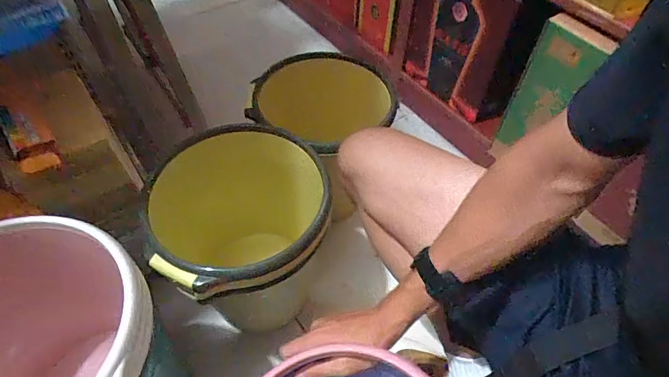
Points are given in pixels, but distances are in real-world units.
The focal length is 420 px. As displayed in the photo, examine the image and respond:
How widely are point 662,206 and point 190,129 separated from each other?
924 millimetres

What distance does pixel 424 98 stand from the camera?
3.485 ft

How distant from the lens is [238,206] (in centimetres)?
79.6

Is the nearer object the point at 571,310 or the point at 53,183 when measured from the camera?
the point at 571,310

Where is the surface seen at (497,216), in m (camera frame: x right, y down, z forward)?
(0.154, 0.027, 0.395)

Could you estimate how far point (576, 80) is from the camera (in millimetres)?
724

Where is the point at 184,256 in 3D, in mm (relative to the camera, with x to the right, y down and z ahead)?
(-302, 136, 839)

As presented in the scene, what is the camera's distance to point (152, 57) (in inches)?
33.58

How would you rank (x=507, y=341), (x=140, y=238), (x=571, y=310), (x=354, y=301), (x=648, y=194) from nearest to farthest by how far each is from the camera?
(x=648, y=194)
(x=571, y=310)
(x=507, y=341)
(x=140, y=238)
(x=354, y=301)

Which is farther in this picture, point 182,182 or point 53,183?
point 182,182

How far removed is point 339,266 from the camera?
2.772 ft

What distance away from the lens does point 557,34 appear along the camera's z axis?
26.67 inches

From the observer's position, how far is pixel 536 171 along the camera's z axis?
0.369 m

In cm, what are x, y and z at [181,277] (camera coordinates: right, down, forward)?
(-19.1, 11.1, 52.1)

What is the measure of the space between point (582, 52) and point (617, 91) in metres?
0.462

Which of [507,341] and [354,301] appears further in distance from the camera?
[354,301]

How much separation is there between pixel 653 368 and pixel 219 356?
634 millimetres

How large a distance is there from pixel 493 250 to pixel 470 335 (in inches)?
8.75

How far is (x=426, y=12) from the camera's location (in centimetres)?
97.7

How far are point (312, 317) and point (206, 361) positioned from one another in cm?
20.5

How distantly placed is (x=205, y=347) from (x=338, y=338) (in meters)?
0.367

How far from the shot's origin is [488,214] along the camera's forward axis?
15.76 inches

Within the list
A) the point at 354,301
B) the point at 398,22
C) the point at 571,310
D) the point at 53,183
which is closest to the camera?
the point at 571,310
